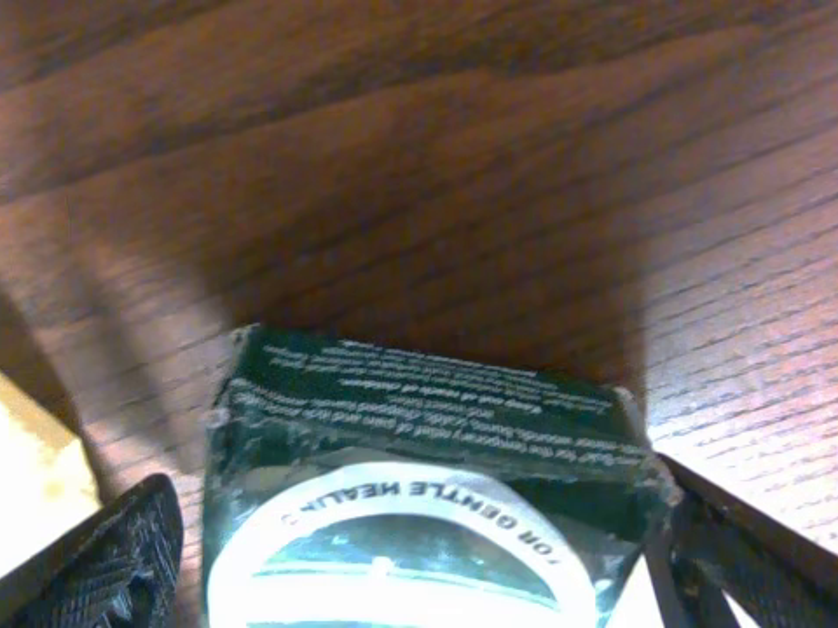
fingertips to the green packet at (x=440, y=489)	3.0cm.
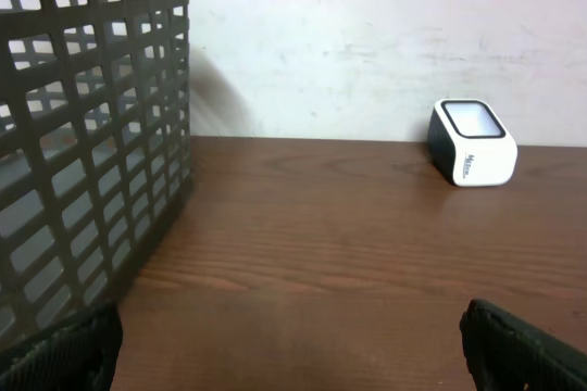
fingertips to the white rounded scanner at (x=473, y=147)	44.3cm.
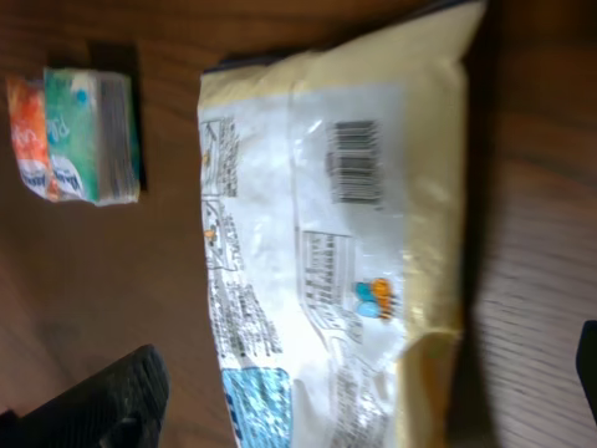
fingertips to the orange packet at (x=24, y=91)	28.3cm.
